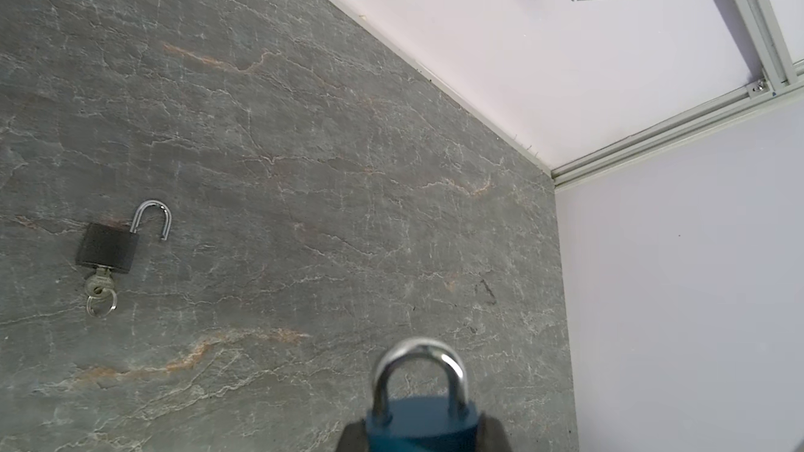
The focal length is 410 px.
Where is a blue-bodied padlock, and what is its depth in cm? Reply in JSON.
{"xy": [423, 431], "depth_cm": 8.9}
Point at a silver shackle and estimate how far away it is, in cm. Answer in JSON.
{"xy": [419, 348], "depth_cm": 8.8}
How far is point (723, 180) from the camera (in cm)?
68.2
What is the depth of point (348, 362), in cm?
41.6
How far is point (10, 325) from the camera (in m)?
0.261
